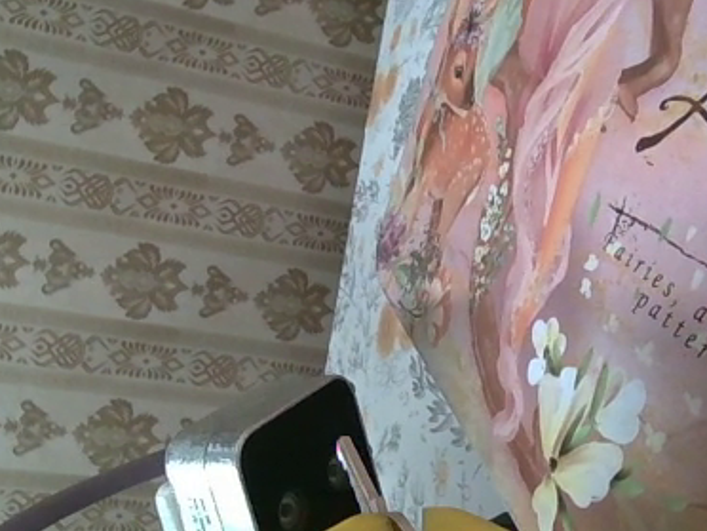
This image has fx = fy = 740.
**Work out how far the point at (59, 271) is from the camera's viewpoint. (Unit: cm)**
65.7 cm

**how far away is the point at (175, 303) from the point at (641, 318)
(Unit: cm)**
61.1 cm

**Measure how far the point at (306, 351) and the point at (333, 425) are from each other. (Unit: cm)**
53.9 cm

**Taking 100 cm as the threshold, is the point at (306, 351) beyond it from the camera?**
No

